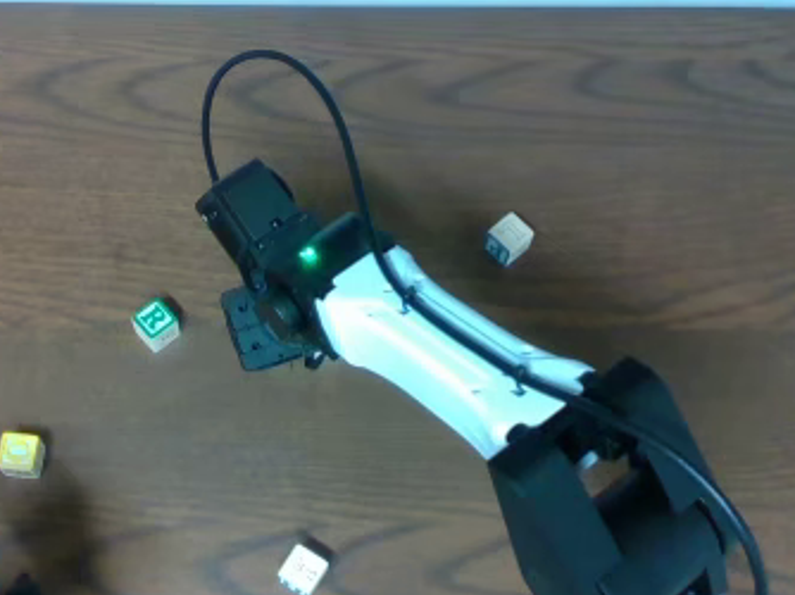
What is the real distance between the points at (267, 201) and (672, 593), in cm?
35.5
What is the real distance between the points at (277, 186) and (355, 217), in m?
0.070
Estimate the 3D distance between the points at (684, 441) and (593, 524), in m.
0.061
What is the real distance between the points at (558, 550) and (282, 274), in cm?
25.1
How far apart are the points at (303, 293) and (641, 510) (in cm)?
22.9
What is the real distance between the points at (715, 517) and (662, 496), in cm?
2.6
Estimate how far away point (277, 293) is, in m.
0.668
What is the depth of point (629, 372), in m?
0.522
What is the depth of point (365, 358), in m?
0.640
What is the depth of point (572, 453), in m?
0.538
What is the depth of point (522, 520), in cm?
51.7
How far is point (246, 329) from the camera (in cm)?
83.4
